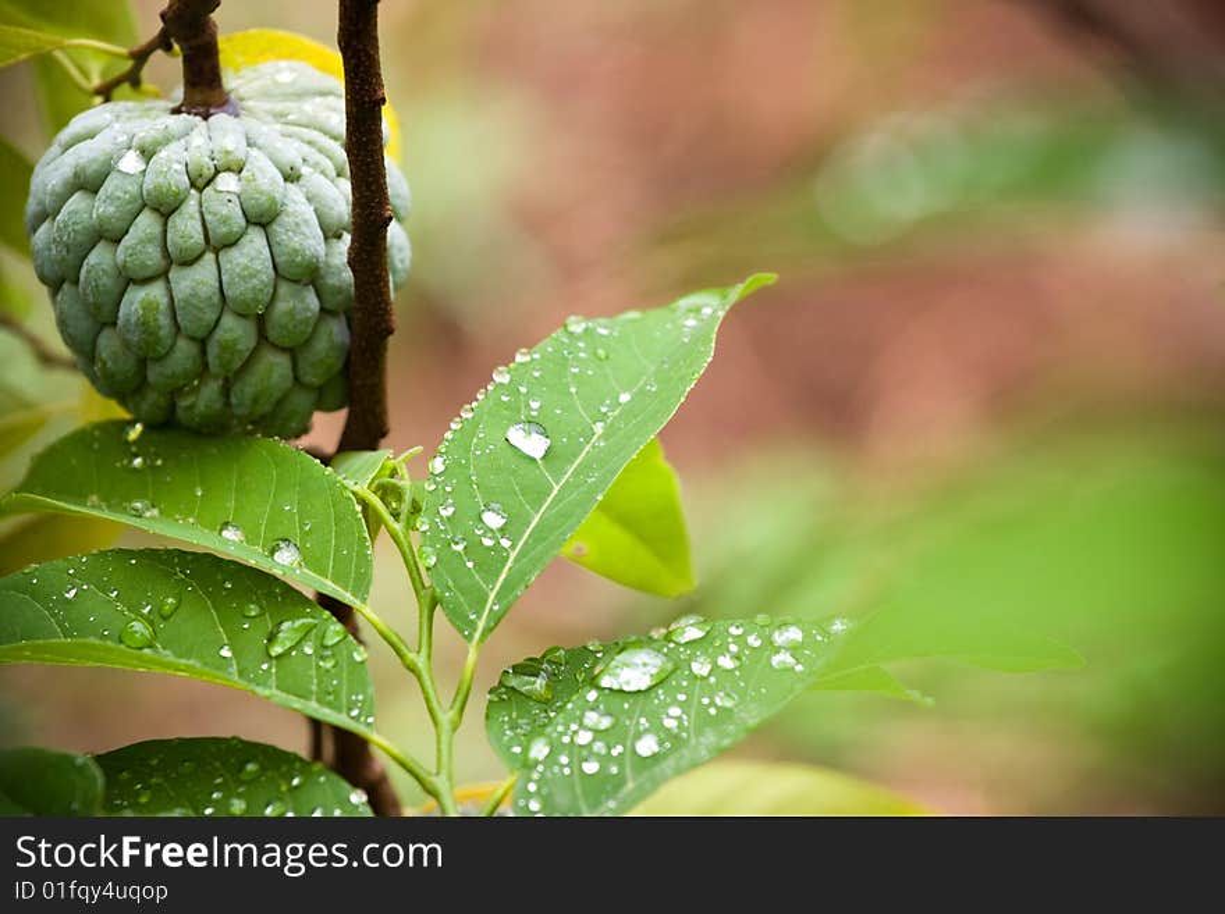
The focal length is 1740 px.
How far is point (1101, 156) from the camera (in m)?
0.25
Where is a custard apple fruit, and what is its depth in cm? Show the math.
Location: (209, 253)
Endpoints: (209, 431), (231, 78)
Size in pixels = sqrt((231 - 209)**2 + (431 - 78)**2) = 354 px
Physical size ~ 7.1 cm
Depth = focal length * physical size / size in pixels = 1740 * 7.1 / 354 = 34.9 cm
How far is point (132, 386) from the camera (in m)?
0.36
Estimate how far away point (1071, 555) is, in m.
0.20
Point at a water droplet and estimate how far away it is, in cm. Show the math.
Location: (635, 669)
Endpoints: (599, 678), (671, 661)
Size in pixels = sqrt((671 - 599)**2 + (678 - 661)**2) = 74 px
Physical size ~ 1.3 cm
Depth = focal length * physical size / size in pixels = 1740 * 1.3 / 74 = 30.6 cm
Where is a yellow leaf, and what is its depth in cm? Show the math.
Location: (295, 50)
Endpoints: (223, 35), (398, 118)
Size in pixels = sqrt((398 - 223)**2 + (118 - 35)**2) = 194 px
Physical size ~ 4.5 cm
Depth = focal length * physical size / size in pixels = 1740 * 4.5 / 194 = 40.4 cm
